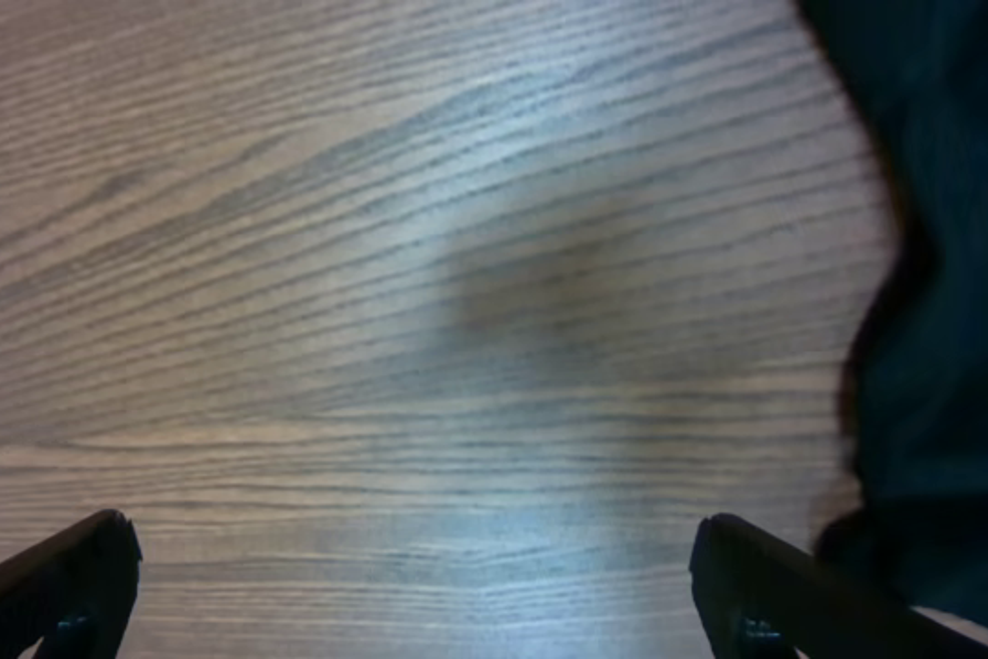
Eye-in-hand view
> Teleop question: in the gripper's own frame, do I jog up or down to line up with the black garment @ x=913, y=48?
Move up.
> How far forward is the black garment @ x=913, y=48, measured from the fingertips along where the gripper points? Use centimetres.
Something like 13.0 centimetres.
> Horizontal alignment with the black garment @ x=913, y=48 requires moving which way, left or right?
That's right.
